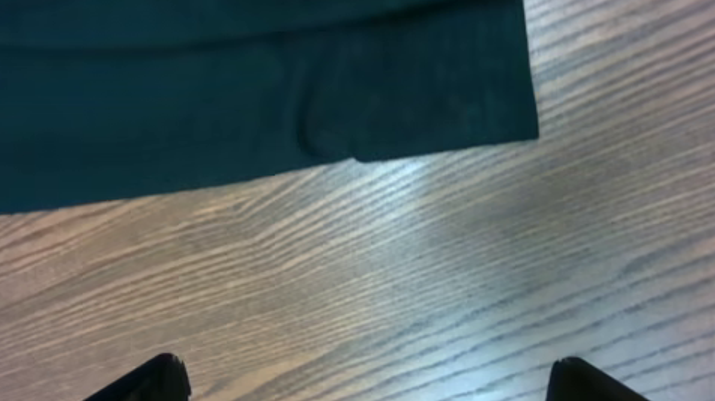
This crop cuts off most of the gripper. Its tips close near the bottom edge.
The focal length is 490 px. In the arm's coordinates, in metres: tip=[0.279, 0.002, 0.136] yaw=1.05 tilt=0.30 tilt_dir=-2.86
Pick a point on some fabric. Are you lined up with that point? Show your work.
Fabric: at (125, 65)
Where the gripper would land: (434, 210)
Offset right in the picture ~ -0.165 m
Offset up in the picture ~ 0.070 m
Picture right, in the arm's axes = (cos(yaw), sin(yaw)) = (cos(1.05), sin(1.05)) = (0.498, 0.867)
Picture up, in the arm's axes = (-sin(yaw), cos(yaw)) = (-0.867, 0.498)
Move = offset right * picture right + offset up * picture up = -0.165 * (0.498, 0.867) + 0.070 * (-0.867, 0.498) = (-0.143, -0.108) m
Goal = tip + move = (0.279, 0.002) + (-0.143, -0.108) = (0.136, -0.106) m
Length of the move = sqrt((-0.143)**2 + (-0.108)**2) = 0.179 m
Lined up (within 0.02 m)? 0.179 >= 0.02, so no
